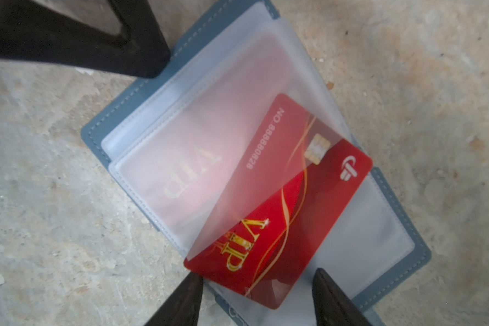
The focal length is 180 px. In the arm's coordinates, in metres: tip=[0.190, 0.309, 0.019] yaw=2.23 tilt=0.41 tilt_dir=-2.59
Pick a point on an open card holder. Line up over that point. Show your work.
Open card holder: pixel (94, 129)
Spot straight below the gripper: (251, 280)
Error right in the image ~ -0.075 m
Error up in the image ~ 0.071 m
Image right, in the arm's axes = (cos(yaw), sin(yaw)) = (cos(2.23), sin(2.23)) = (-0.612, 0.790)
Image up, in the arm's axes = (-sin(yaw), cos(yaw)) = (-0.790, -0.612)
Move = error right * image right + error up * image up = -0.075 * (-0.612, 0.790) + 0.071 * (-0.790, -0.612) = (-0.010, -0.103) m
New position = tip + move = (0.190, 0.309) + (-0.010, -0.103) = (0.180, 0.206) m
Distance to move = sqrt((-0.010)**2 + (-0.103)**2) = 0.103 m
Already lined up (within 0.02 m)? 0.103 >= 0.02, so no
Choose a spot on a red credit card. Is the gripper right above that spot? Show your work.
Red credit card: pixel (299, 213)
Spot straight below the gripper: (251, 280)
Error right in the image ~ 0.023 m
Error up in the image ~ 0.033 m
Image right, in the arm's axes = (cos(yaw), sin(yaw)) = (cos(2.23), sin(2.23)) = (-0.612, 0.790)
Image up, in the arm's axes = (-sin(yaw), cos(yaw)) = (-0.790, -0.612)
Move = error right * image right + error up * image up = 0.023 * (-0.612, 0.790) + 0.033 * (-0.790, -0.612) = (-0.040, -0.002) m
New position = tip + move = (0.190, 0.309) + (-0.040, -0.002) = (0.150, 0.307) m
Distance to move = sqrt((-0.040)**2 + (-0.002)**2) = 0.040 m
Lined up (within 0.02 m)? 0.040 >= 0.02, so no
